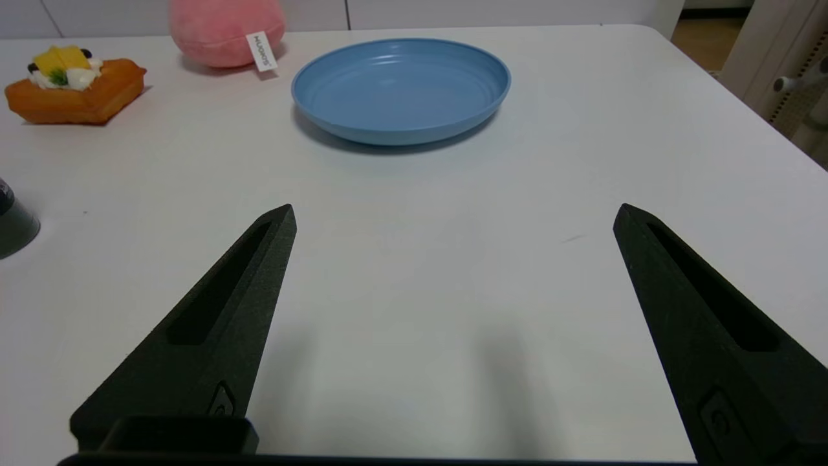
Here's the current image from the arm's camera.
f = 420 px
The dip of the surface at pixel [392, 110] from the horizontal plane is 1 degree.
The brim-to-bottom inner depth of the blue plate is 0.022 m.
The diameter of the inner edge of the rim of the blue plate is 0.191 m.
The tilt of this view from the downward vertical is 47 degrees.
